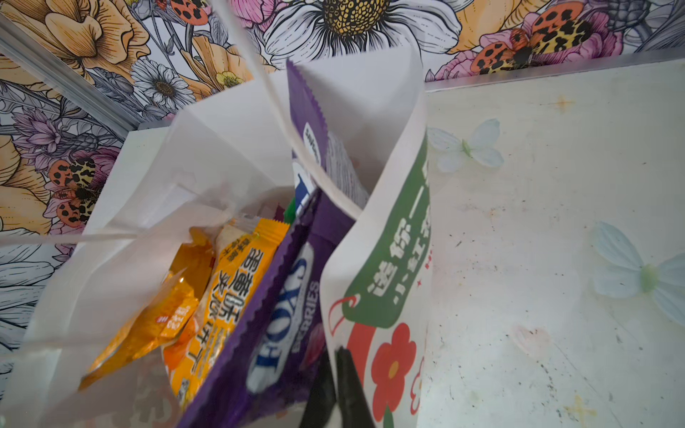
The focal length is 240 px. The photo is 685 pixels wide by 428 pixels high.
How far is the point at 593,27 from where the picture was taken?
0.351m

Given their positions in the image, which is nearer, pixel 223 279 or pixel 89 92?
pixel 223 279

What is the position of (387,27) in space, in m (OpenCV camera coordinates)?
(0.081, -0.288, 0.378)

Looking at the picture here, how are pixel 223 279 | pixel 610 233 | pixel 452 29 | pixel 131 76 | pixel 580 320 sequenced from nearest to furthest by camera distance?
1. pixel 223 279
2. pixel 580 320
3. pixel 610 233
4. pixel 452 29
5. pixel 131 76

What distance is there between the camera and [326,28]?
0.388 meters

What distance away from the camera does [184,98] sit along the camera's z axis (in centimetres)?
54.8

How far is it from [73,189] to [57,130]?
0.119 metres

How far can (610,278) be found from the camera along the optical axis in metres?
0.279

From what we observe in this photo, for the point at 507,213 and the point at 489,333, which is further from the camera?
the point at 507,213

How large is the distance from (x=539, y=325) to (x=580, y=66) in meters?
0.400

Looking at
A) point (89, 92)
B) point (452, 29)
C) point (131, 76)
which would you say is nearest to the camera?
point (452, 29)

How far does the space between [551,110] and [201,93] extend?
2.151 ft

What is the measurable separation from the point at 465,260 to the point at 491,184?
0.117 meters

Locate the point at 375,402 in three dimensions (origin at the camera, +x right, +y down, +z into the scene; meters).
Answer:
(0.019, 0.080, 0.115)

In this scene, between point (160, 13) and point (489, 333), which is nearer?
point (489, 333)

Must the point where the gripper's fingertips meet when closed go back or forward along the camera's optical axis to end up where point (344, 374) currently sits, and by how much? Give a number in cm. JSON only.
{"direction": "back", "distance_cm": 1.9}

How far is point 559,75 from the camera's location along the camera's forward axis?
0.384 metres

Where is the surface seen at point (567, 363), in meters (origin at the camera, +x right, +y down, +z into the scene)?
(0.251, 0.141, 0.259)

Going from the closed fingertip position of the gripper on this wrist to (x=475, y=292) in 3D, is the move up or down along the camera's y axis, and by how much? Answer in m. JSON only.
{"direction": "down", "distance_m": 0.030}

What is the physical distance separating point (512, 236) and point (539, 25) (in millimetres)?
301

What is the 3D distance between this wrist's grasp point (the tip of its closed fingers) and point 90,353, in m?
0.137

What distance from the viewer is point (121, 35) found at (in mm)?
431

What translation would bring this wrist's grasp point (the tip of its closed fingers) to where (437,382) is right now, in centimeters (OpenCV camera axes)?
(11.7, 12.1, 18.2)

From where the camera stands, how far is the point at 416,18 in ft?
1.195

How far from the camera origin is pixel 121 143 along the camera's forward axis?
0.633 m

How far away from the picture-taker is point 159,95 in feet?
1.796

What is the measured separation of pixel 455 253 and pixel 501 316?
0.085 meters
